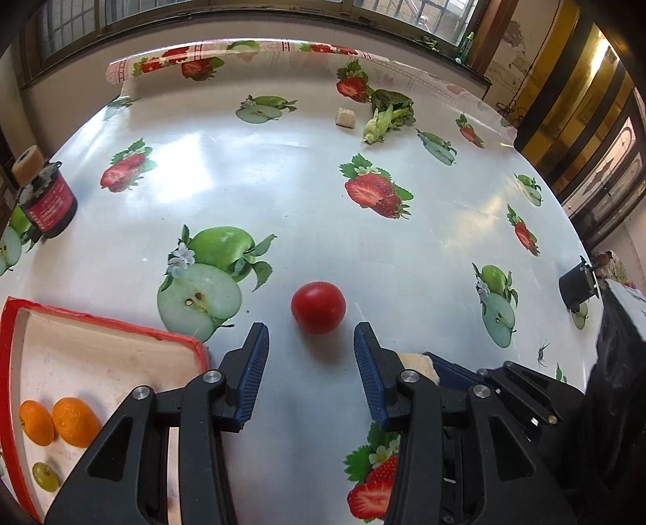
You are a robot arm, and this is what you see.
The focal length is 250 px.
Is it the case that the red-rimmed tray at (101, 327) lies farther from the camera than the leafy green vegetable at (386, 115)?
No.
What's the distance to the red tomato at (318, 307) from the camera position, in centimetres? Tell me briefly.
The red tomato at (318, 307) sits 14 cm from the camera.
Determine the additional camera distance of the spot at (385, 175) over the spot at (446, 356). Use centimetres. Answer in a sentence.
Compared with the spot at (446, 356), the spot at (385, 175) is farther from the lens by 9 cm.
